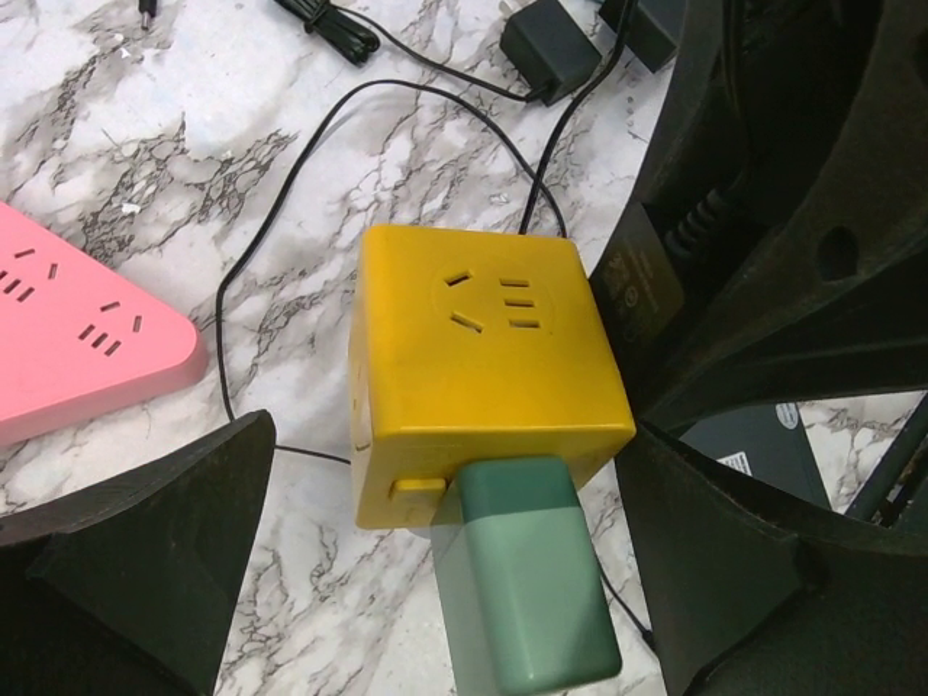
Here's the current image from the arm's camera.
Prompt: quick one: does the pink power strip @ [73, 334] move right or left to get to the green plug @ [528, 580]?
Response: right

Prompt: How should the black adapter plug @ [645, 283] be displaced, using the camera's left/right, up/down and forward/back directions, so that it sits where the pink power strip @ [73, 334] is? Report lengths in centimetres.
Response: 20.9 to the left, 0.8 down, 10.3 forward

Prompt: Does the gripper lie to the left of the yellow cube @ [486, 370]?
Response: Yes

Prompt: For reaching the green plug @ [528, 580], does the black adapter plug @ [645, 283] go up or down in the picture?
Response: down

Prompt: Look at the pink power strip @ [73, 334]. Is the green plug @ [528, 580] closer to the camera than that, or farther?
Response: closer

